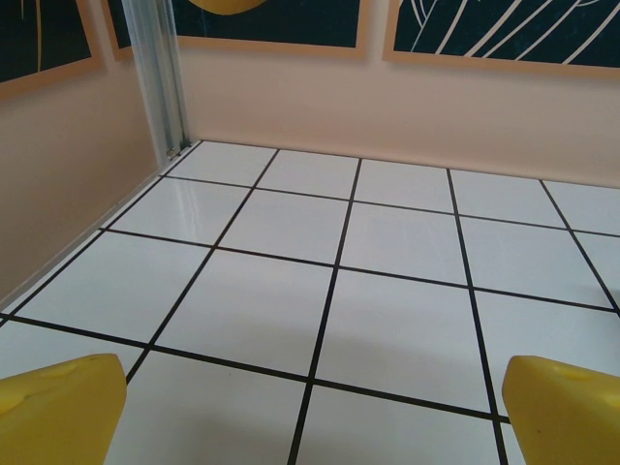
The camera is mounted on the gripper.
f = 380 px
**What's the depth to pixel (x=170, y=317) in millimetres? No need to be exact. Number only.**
249

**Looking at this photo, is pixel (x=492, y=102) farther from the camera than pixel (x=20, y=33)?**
yes

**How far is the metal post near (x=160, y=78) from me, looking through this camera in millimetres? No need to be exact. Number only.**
459

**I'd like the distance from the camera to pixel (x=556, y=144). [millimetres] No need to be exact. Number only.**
435

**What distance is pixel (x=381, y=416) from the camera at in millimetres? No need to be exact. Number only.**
199

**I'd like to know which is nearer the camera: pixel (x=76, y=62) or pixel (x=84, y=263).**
pixel (x=84, y=263)

